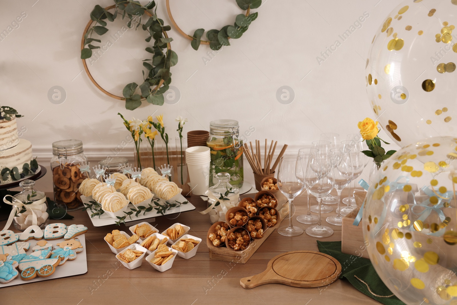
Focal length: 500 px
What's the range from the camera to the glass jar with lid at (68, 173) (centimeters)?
Approx. 149.3 centimeters.
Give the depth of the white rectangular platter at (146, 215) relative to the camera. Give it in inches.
Approx. 54.1 inches.
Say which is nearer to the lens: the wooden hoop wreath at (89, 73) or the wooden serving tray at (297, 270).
The wooden serving tray.
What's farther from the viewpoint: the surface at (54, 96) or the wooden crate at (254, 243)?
The surface at (54, 96).
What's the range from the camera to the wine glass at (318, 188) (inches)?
Approx. 49.6 inches.
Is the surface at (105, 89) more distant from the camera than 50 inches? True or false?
True.
